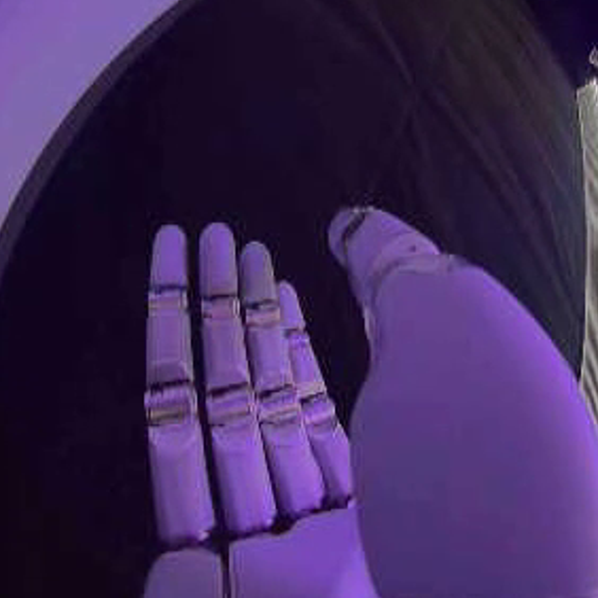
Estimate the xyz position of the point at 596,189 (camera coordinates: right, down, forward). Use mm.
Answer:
(1745, -626, 1064)

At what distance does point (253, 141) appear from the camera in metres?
0.594

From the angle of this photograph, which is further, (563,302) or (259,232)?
(563,302)

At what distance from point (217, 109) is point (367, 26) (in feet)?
1.746

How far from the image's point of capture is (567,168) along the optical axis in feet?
3.444

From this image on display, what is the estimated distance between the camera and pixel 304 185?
622mm

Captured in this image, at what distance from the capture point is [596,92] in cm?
120.5

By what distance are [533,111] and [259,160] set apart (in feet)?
4.507

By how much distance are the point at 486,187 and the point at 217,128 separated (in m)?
0.823

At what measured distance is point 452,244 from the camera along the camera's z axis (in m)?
0.725

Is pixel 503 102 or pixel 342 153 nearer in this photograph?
pixel 342 153

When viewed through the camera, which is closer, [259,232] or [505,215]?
[259,232]

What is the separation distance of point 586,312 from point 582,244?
307 millimetres

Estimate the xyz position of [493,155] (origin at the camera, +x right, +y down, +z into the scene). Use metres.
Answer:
(0.668, -0.443, 0.830)

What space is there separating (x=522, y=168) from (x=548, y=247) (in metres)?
0.292

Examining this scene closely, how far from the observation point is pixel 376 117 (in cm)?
69.8

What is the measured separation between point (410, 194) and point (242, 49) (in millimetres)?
512

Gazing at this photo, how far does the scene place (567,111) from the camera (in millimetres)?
1186

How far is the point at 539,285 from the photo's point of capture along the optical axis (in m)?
0.835

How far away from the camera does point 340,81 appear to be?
678 mm

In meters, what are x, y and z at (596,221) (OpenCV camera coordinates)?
(1.652, -0.434, 1.020)
